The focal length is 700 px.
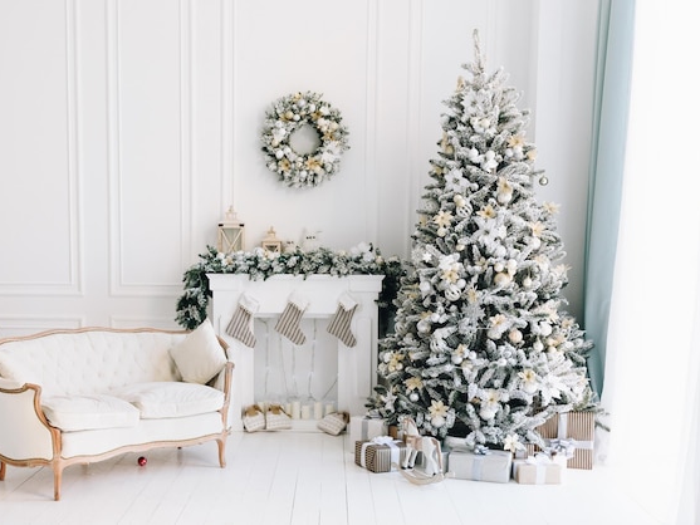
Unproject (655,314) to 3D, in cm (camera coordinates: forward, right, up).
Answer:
(382, 165, -28)

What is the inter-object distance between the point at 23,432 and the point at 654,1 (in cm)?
425

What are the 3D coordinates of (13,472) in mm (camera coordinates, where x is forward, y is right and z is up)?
(4190, -2009, -1256)

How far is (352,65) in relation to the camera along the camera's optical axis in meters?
5.52

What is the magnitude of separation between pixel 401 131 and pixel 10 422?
3.41 meters

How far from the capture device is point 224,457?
446 centimetres

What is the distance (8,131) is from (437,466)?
4214 millimetres

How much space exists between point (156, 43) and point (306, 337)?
261cm

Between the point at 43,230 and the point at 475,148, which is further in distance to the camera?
the point at 43,230

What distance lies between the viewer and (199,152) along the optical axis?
5585 mm

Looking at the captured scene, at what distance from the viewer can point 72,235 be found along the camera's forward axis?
5623 mm

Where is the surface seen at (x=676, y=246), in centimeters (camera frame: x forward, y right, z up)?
(363, 168, 8)

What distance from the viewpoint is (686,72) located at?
11.7 ft

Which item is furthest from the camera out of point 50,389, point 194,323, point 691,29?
point 194,323

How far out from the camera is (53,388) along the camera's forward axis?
4.32 m

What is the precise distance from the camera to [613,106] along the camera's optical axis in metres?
4.62

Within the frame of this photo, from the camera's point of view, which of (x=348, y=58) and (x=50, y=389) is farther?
(x=348, y=58)

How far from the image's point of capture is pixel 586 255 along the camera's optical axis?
506cm

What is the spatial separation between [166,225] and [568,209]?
3.09 metres

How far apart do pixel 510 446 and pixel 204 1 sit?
13.2 ft

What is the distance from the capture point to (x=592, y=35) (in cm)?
513

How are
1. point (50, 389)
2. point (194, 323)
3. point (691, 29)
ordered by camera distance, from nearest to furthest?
point (691, 29) < point (50, 389) < point (194, 323)

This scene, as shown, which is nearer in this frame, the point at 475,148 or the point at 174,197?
the point at 475,148
